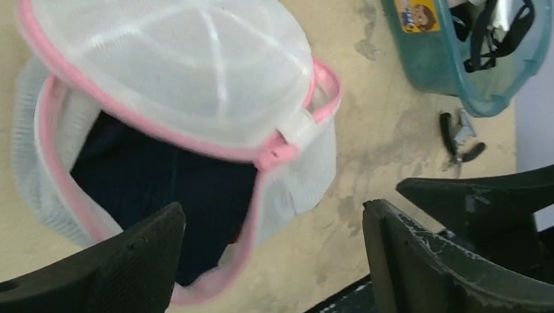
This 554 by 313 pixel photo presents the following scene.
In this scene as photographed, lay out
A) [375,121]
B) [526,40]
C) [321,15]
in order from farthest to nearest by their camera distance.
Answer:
[526,40]
[375,121]
[321,15]

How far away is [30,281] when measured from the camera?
0.273 feet

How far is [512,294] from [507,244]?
23.4cm

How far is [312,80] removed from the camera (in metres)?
0.236

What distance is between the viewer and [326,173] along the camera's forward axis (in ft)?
0.807

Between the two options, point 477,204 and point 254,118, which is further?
point 477,204

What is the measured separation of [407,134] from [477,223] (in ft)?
0.647

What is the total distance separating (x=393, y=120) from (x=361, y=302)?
204 mm

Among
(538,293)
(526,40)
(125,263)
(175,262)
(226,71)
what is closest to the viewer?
(538,293)

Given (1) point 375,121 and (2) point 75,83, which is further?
(1) point 375,121

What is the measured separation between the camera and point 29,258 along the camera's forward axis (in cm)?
25.2

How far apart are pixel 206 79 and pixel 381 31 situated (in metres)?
0.283

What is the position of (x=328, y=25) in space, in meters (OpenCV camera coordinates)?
(0.050, -0.126, 0.373)

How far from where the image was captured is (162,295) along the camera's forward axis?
0.129m

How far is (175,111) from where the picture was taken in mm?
188

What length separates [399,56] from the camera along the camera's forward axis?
438mm

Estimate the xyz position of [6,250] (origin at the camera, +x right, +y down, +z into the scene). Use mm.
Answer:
(-160, 56, 245)

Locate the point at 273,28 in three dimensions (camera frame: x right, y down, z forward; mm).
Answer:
(-2, -73, 225)

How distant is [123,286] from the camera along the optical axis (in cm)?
10.1

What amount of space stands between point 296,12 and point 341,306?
296mm

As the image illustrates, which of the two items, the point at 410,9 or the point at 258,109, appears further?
the point at 410,9

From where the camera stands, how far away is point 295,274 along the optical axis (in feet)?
1.247

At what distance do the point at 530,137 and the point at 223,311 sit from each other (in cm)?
59.0
